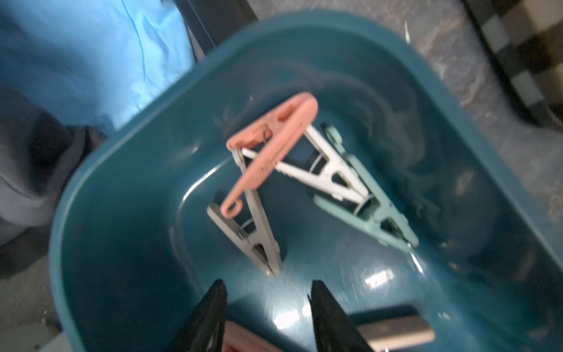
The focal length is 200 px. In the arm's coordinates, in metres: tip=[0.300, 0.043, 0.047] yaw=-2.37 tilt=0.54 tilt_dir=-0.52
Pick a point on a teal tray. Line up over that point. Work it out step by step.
Teal tray: pixel (122, 243)
Spot straight below the gripper: (279, 266)
Error right in the picture ≈ -0.079 m
Error up in the picture ≈ 0.017 m
Picture right, in the arm's axes = (cos(yaw), sin(yaw)) = (cos(-2.37), sin(-2.37)) = (-0.717, -0.697)
Picture up, in the arm's axes = (-sin(yaw), cos(yaw)) = (0.697, -0.717)
Move = error right · picture right + error up · picture up = -0.079 · (-0.717, -0.697) + 0.017 · (0.697, -0.717) = (0.068, 0.043) m
Goal = tip + move = (0.300, 0.043) + (0.068, 0.043) = (0.368, 0.086) m
Distance to move = √(0.068² + 0.043²) = 0.080 m
Lined up before moving (within 0.02 m)? 0.080 ≥ 0.02, so no
